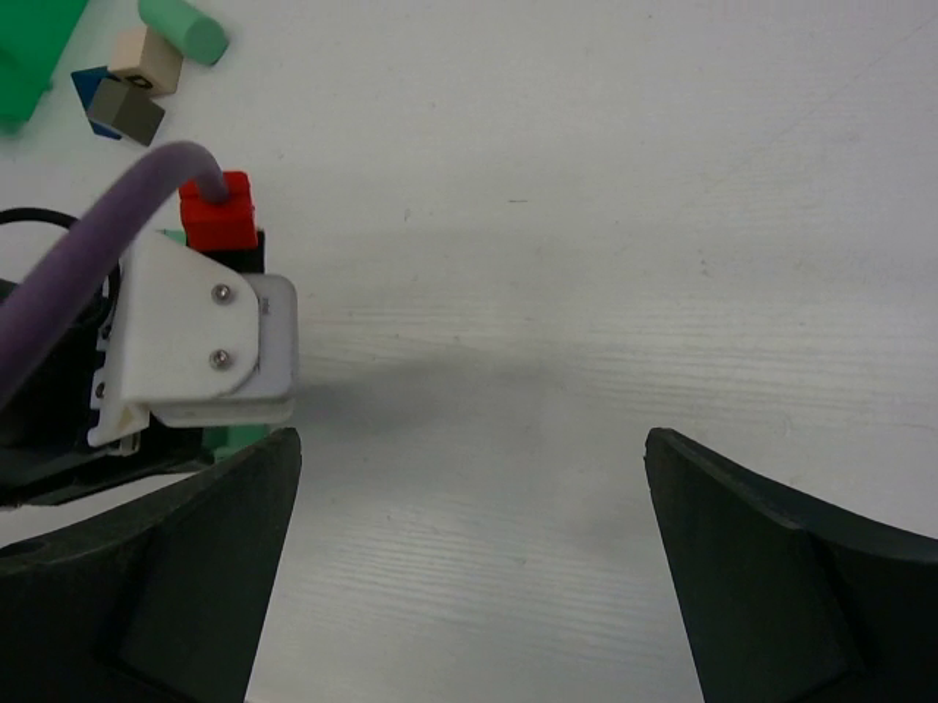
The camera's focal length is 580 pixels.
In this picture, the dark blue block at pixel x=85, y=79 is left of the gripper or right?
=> left
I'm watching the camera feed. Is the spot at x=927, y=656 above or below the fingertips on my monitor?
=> below
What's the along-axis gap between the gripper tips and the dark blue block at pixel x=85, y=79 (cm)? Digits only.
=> 31.1
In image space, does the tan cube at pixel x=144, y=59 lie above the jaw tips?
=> yes
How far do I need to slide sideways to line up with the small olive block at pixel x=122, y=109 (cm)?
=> left 23.0
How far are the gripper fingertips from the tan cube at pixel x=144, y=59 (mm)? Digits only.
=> 376
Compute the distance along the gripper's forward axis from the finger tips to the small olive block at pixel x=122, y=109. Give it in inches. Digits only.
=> 10.9
